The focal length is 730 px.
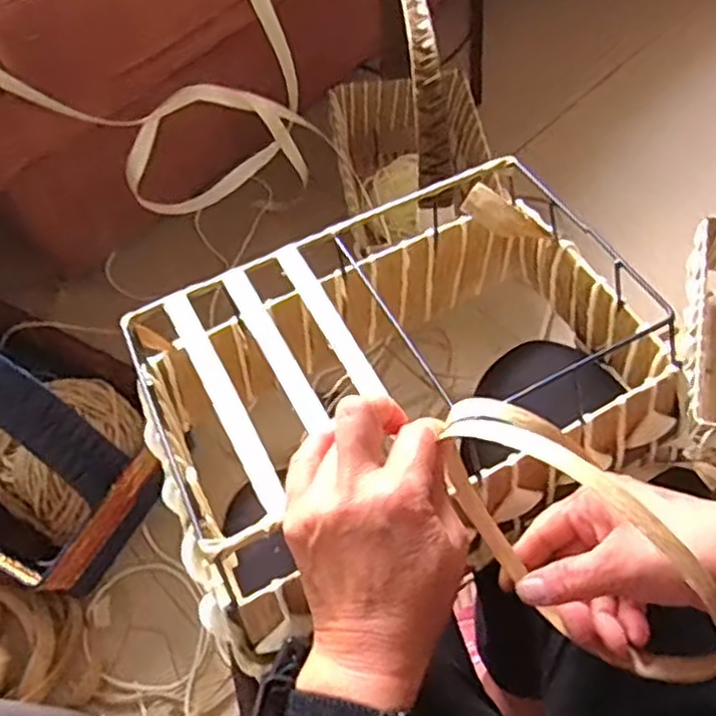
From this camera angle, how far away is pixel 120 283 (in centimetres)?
124.8

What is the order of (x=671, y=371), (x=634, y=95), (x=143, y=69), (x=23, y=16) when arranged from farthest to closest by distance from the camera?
(x=634, y=95) → (x=143, y=69) → (x=23, y=16) → (x=671, y=371)

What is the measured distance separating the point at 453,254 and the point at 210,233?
78.0 cm

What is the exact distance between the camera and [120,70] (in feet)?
2.903

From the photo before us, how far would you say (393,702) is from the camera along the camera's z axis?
0.323 meters

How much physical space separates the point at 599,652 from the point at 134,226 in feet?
3.510

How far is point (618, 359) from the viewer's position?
546 mm

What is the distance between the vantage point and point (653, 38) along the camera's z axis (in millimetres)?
1641

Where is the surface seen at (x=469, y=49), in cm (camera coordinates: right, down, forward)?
(23.0, -62.3, 144.9)

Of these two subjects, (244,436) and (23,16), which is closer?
(244,436)

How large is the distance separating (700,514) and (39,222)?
1103mm

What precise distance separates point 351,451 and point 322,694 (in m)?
0.108

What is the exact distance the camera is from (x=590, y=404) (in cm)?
59.1

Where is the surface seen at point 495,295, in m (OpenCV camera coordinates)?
(0.247, -0.111, 1.262)

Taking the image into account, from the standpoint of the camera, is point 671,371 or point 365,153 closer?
point 671,371

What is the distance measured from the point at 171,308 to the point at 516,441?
248 mm

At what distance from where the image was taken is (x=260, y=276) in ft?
4.164

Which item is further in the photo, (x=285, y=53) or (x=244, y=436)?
(x=285, y=53)

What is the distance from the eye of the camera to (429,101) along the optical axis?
2.759 ft

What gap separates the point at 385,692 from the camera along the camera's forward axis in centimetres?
32.3

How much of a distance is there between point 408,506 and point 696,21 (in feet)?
5.457

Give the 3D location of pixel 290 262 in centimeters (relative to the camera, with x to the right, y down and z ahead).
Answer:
(-4.3, -6.3, 48.6)

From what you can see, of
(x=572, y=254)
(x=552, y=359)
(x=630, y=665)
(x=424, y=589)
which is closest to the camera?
(x=424, y=589)
